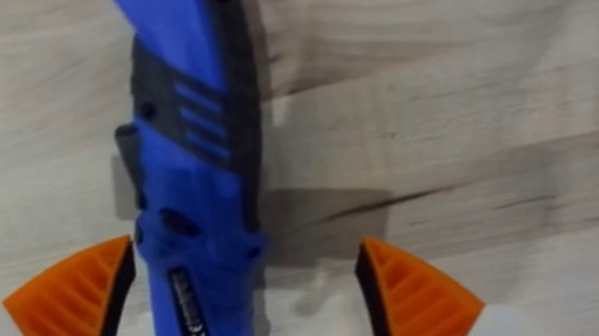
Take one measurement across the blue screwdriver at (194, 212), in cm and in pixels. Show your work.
True size ≈ 5.0 cm
Opposite edges: (139, 213), (258, 211)
Size in the image = √((258 − 139)² + (213 − 211)²) = 119 px
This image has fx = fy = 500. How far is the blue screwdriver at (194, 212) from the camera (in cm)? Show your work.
Depth = focal length × true size ÷ size in the image = 500 × 5.0 ÷ 119 = 21.0 cm
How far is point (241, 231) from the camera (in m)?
0.206
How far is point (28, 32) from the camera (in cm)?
21.5
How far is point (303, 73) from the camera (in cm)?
21.2
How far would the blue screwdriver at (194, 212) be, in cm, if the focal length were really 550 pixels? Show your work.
Depth = focal length × true size ÷ size in the image = 550 × 5.0 ÷ 119 = 23.1 cm
